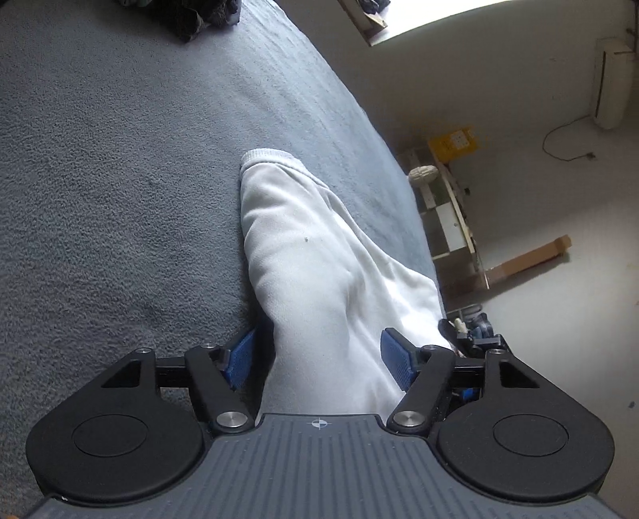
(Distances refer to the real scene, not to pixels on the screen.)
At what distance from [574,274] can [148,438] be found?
2.160 m

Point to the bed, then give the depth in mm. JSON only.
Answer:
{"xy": [119, 179], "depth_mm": 115}

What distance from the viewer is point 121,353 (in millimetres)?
95

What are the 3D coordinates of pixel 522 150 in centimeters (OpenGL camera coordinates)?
(150.6, 84.5, -174.2)

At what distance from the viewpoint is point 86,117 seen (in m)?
0.102

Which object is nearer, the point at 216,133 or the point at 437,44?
the point at 216,133

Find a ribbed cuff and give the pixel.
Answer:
(271, 157)

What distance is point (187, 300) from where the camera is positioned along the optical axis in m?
0.133

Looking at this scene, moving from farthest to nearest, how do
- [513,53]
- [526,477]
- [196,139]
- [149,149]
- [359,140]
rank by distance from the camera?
[513,53] > [359,140] > [196,139] > [149,149] > [526,477]

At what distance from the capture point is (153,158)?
0.449 feet

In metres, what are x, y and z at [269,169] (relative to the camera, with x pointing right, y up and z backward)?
(-0.032, 0.060, -0.182)

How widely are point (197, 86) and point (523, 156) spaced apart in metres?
2.316

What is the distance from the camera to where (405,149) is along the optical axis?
1.787 meters

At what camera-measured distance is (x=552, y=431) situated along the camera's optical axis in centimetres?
4.6

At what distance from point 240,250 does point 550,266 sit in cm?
203.5

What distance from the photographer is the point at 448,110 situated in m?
1.524

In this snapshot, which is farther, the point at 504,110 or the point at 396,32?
the point at 504,110

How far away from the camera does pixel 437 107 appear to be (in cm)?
150.1

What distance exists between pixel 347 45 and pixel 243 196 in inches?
55.32
